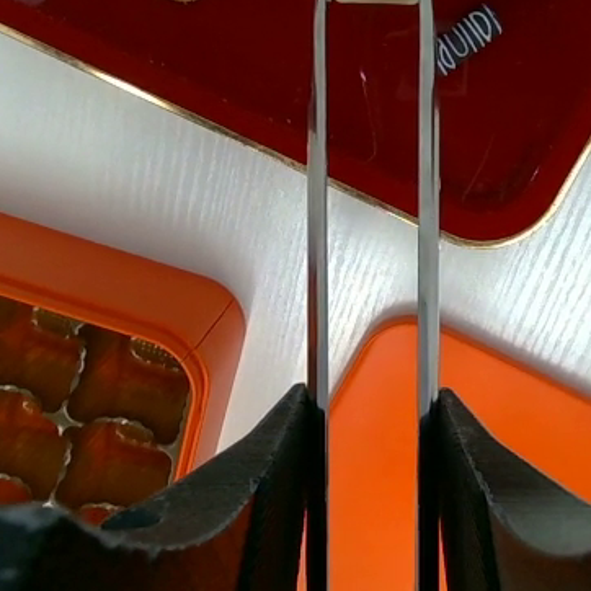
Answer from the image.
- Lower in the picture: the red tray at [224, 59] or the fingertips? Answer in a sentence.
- The fingertips are lower in the picture.
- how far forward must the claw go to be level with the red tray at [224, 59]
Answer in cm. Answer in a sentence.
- Projected onto the approach axis, the distance from the fingertips to the red tray at [224, 59] comes to 13.6 cm.
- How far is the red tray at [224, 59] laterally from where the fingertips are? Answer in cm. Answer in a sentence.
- Measured left/right from the fingertips, the red tray at [224, 59] sits 5.5 cm left.
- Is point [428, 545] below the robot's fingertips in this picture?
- Yes.
